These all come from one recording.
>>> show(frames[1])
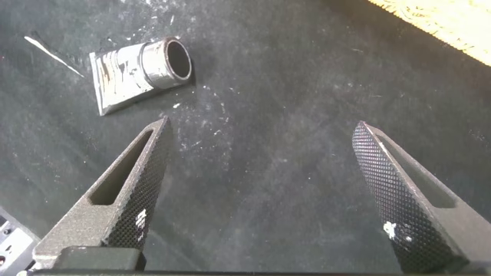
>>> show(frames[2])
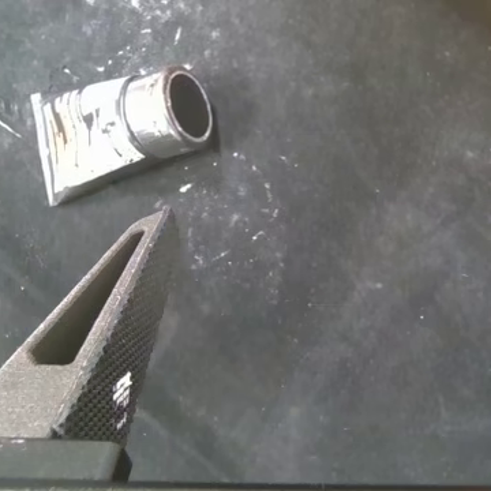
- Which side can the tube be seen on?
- left
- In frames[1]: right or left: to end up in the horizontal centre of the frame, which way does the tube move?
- right
